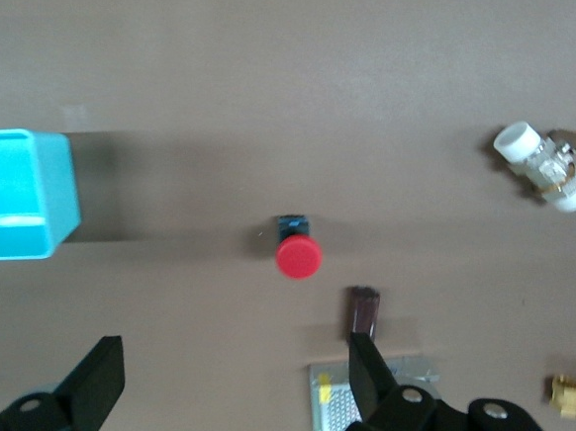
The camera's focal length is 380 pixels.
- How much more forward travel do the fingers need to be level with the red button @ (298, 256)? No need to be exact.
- ~16 cm
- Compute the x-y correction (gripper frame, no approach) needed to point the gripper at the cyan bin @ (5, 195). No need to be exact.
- 25 cm left, then 5 cm up
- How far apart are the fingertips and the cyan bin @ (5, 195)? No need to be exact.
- ~34 cm
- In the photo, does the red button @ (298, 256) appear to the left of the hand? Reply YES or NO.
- NO
